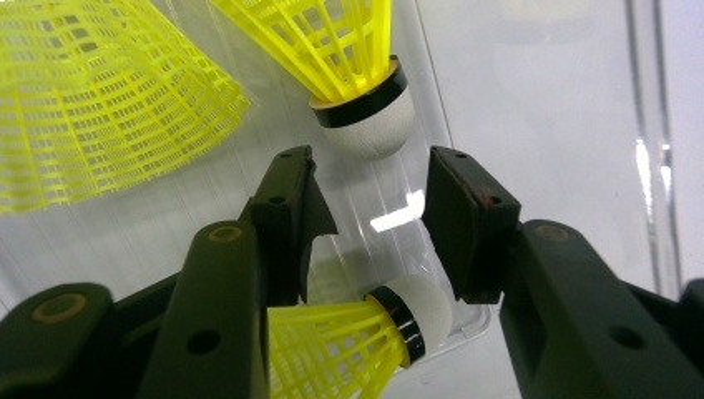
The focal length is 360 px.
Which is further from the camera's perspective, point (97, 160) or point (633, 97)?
point (633, 97)

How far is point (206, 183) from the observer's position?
116 millimetres

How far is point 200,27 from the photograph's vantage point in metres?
0.106

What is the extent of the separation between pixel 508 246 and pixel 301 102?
0.076 m

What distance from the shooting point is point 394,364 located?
0.352 feet

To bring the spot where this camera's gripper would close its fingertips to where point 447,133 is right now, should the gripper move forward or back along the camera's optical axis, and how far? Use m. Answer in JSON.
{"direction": "forward", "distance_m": 0.021}

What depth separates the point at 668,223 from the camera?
0.525 feet

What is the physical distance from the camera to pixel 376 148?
98 mm

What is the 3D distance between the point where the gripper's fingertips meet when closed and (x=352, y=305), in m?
0.037

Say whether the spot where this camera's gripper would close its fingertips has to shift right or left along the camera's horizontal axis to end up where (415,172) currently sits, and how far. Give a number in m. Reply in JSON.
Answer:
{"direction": "right", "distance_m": 0.018}

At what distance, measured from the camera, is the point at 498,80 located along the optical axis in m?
0.128

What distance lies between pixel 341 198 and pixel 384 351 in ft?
0.168

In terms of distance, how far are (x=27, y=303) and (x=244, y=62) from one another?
3.21 inches

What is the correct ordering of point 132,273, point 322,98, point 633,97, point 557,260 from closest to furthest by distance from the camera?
point 557,260
point 322,98
point 132,273
point 633,97

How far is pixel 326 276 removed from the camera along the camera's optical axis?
0.132 meters

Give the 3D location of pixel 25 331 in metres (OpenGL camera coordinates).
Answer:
(-0.047, -0.019, -0.051)

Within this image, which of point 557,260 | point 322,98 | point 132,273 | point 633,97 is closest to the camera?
point 557,260

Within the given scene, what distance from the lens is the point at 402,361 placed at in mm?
110

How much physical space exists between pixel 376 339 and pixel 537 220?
5.5 centimetres

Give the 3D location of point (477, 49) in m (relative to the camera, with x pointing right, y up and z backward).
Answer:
(0.043, 0.052, -0.124)

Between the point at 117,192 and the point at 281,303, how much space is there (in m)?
0.069

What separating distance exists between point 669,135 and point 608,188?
3.4 centimetres

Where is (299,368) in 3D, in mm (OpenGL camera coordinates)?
(-14, -45, -96)

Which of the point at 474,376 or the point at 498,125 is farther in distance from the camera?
the point at 474,376

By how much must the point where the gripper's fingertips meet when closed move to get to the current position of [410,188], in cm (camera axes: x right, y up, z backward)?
(1.7, -0.1, -2.3)

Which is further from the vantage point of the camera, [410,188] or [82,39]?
[410,188]

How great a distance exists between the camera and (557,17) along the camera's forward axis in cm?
12.7
